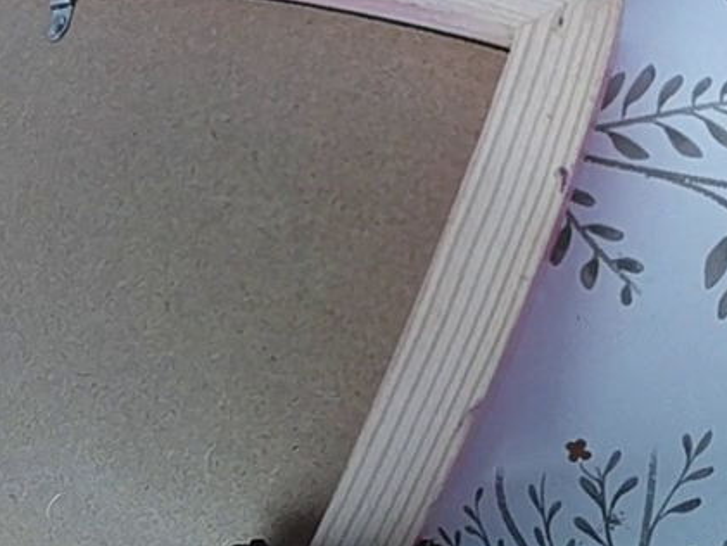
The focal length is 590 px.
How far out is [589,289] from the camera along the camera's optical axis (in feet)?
0.31

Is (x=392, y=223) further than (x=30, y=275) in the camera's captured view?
No

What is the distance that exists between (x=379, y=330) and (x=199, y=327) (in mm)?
36

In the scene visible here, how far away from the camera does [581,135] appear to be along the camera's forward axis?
0.09 meters

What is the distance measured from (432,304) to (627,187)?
39 millimetres

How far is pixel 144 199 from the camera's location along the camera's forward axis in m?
0.12

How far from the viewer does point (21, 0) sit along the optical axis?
0.14 meters

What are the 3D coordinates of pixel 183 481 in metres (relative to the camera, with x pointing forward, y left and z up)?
(0.109, 0.035, -0.042)

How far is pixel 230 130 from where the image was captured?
112 mm

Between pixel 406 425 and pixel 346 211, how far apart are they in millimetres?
39

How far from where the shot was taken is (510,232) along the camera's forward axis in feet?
0.29

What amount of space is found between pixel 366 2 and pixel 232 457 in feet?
0.29

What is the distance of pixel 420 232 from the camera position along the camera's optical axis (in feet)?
0.33

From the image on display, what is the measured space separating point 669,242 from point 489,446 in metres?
0.05

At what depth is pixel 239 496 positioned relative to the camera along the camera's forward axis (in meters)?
0.10

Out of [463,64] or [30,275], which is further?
[30,275]

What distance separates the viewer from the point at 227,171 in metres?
0.11

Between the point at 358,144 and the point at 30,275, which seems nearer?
the point at 358,144

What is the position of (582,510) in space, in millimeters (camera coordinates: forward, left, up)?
(91, -38, -40)

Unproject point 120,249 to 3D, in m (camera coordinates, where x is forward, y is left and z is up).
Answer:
(0.119, 0.052, 0.005)

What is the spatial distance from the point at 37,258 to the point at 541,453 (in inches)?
4.69
